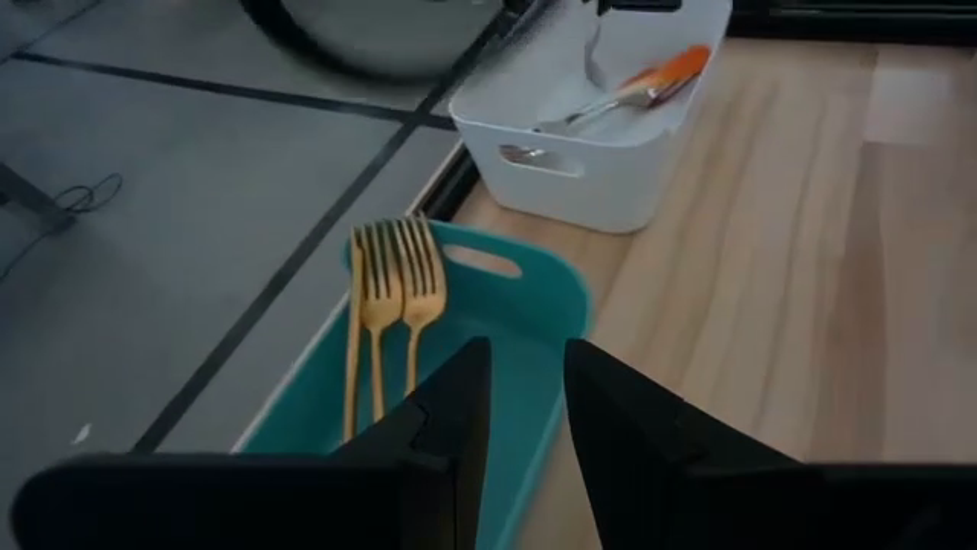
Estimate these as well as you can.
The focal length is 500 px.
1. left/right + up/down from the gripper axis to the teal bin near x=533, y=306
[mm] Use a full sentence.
The alignment correction needed for the teal bin near x=533, y=306 in the gripper's own frame is 11 mm right and 46 mm down.
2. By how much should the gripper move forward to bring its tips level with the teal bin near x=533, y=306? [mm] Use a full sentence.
Along the gripper's pointing direction, the teal bin near x=533, y=306 lies ahead of the fingertips by 142 mm.
